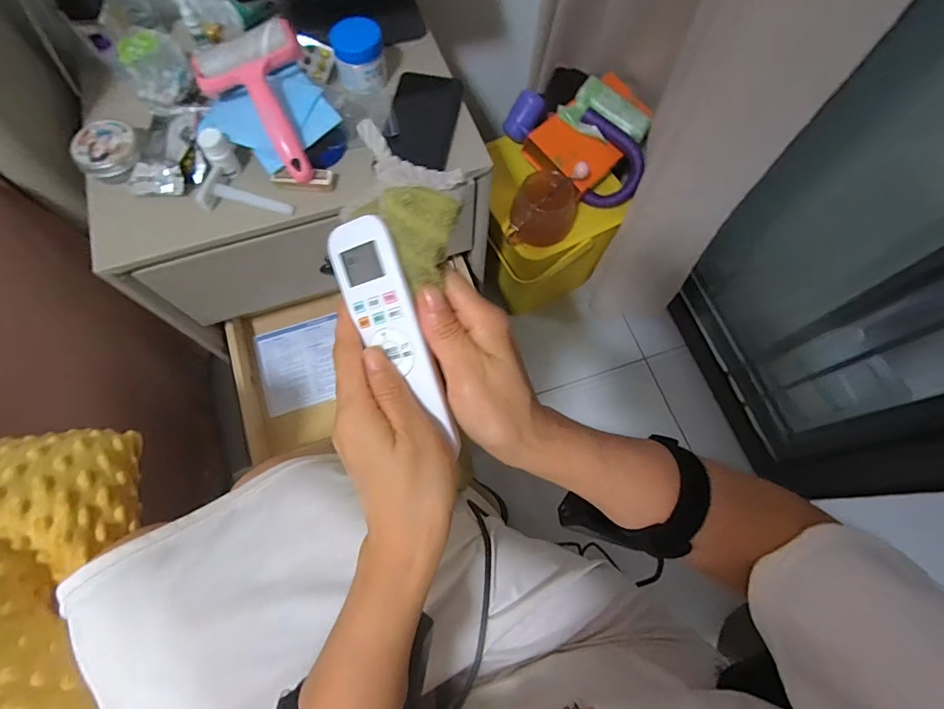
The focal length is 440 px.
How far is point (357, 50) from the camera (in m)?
0.50
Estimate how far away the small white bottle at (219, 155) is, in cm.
47.7
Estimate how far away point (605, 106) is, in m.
0.67
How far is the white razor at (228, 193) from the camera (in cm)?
48.9
